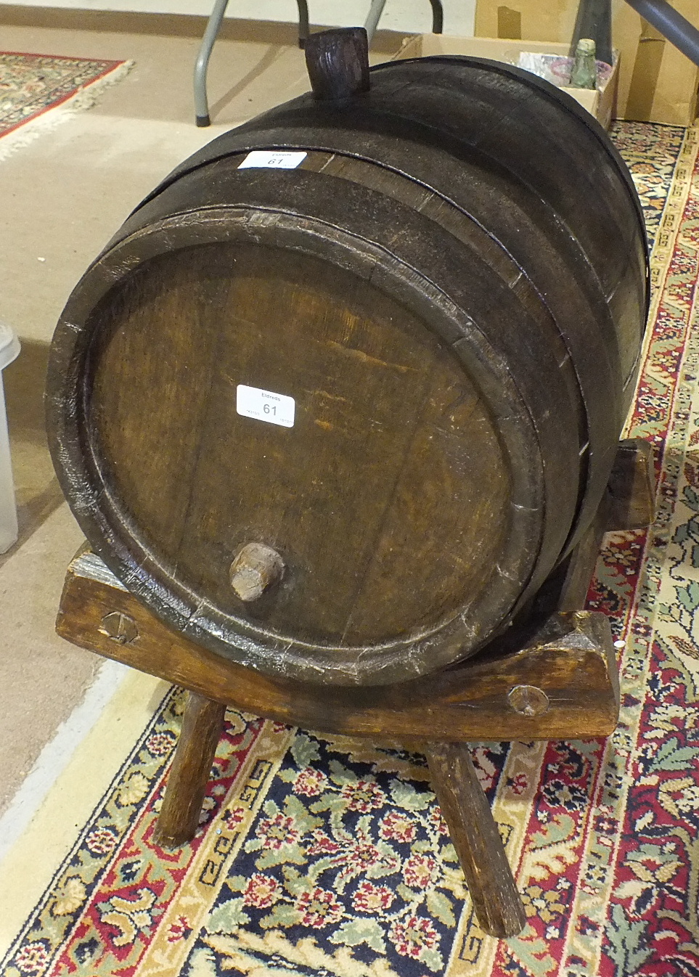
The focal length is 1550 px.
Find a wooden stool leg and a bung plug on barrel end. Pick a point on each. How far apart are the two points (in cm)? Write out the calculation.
Wooden stool leg: pixel (476, 838), depth ≈ 129.8 cm
Bung plug on barrel end: pixel (337, 64), depth ≈ 120.6 cm
Gap in the image plane ≈ 63.5 cm
Depth gap = 129.8 - 120.6 = 9.2 cm
Straight-line distance = √(gap in the image plane² + depth gap²) = √(63.5² + 9.2²) = 64.2 cm
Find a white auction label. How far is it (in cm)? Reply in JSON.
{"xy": [273, 160], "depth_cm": 113.0}
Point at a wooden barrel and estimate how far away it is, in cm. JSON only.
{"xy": [356, 369], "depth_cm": 111.0}
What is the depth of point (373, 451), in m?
1.133
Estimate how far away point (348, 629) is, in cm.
119.9
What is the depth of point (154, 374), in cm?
117.4
